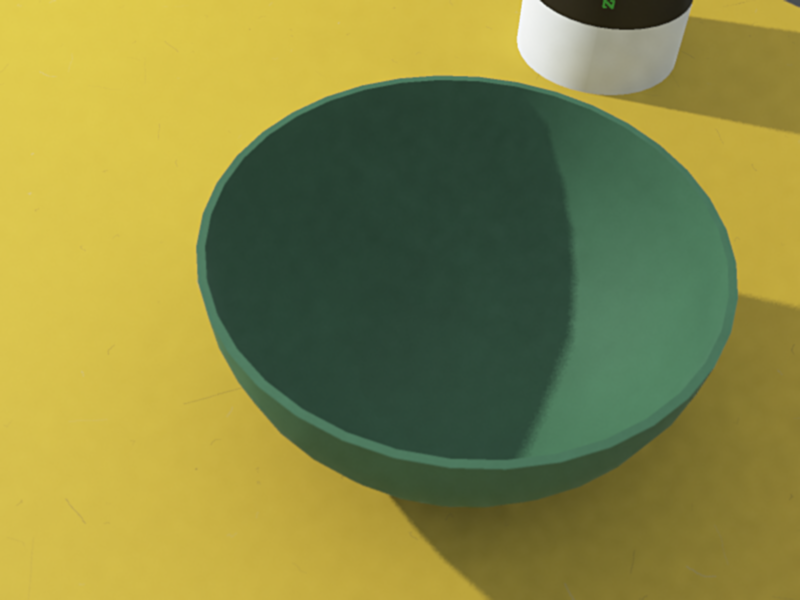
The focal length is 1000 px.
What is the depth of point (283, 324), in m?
0.390
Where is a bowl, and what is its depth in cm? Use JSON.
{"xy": [465, 287], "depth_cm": 42.8}
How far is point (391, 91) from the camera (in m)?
0.401
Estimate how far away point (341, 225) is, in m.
0.417
